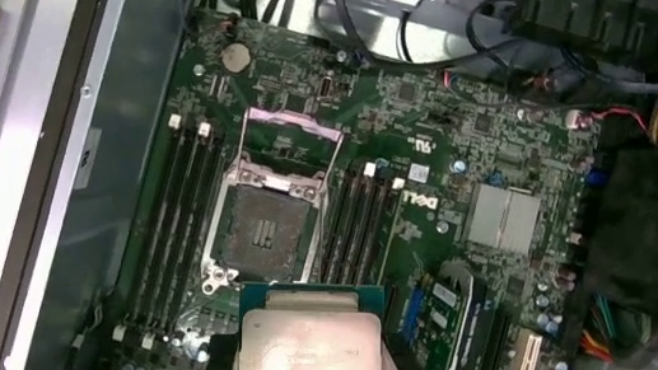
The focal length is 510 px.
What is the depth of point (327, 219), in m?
0.35
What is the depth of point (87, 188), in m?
0.25
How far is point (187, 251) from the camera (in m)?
0.35
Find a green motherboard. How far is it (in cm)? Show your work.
Pixel: (302, 167)
Endpoints: (142, 194), (565, 296)
Apparent size = √((565 − 142)² + (296 − 194)²) = 435 px
Actual size ≈ 30.8 cm
Distance from the camera = focal length × actual size ÷ apparent size = 510 × 30.8 ÷ 435 = 36.1 cm
